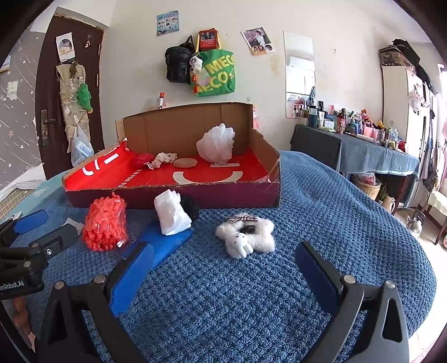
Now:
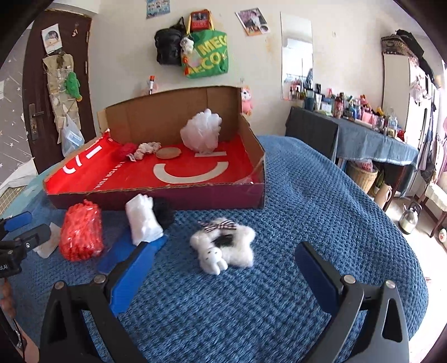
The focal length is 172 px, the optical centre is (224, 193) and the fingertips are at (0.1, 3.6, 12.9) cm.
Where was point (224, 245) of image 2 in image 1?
[248, 233]
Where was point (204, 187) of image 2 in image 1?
[229, 185]
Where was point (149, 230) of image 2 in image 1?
[179, 219]
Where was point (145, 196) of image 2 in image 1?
[174, 192]
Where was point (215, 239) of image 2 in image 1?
[239, 229]
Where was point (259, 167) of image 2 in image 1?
[276, 168]
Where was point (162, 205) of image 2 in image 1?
[187, 201]
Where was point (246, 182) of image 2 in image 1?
[265, 180]
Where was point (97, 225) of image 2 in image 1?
[122, 218]
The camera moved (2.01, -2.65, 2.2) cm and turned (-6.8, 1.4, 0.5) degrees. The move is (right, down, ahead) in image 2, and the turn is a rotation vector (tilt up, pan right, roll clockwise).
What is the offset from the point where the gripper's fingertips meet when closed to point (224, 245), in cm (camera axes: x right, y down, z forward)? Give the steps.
Match in image 1: (248, 233)
Lens distortion: small
Without the rotation = (248, 233) rotated by (6.8, -1.4, -0.5) degrees = (244, 212)
Disparity in y = 212 - 245 = -33 px
Pixels from centre = 212 - 193 = 19 px
Depth = (focal length * move down - pixels from centre * move ahead) / disparity = (172 * (-2.65) - 19 * 2.2) / (-33) = (-455.8 - 41.8) / (-33) = -497.6 / (-33) = 15.1 cm
Right of the camera ~ 0.1 cm
Down from the camera ~ 4.7 cm
From the fingertips = (right, down, depth) - fingertips = (0.1, 4.7, 15.1) - (0.1, 3.6, 12.9) = (0.0, 1.1, 2.2) cm
Between the fingers? no
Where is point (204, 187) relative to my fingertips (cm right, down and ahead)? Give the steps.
Match in image 1: (229, 185)
Lens distortion: small
Without the rotation = (229, 185) rotated by (6.8, -1.4, -0.5) degrees = (225, 164)
Disparity in y = 164 - 187 = -23 px
Pixels from centre = 164 - 193 = -29 px
Depth = (focal length * move down - pixels from centre * move ahead) / disparity = (172 * (-2.65) - (-29) * 2.2) / (-23) = (-455.8 - (-63.8)) / (-23) = -392 / (-23) = 17.0 cm
Right of the camera = (x - centre x) * depth / focal length = (204 - 224) * 17.0 / 172 = -2.0 cm
Down from the camera = (y - centre y) * depth / focal length = (187 - 193) * 17.0 / 172 = -0.6 cm
From the fingertips = (right, down, depth) - fingertips = (-2.0, -0.6, 17.0) - (0.1, 3.6, 12.9) = (-2.1, -4.2, 4.1) cm
Between the fingers? no
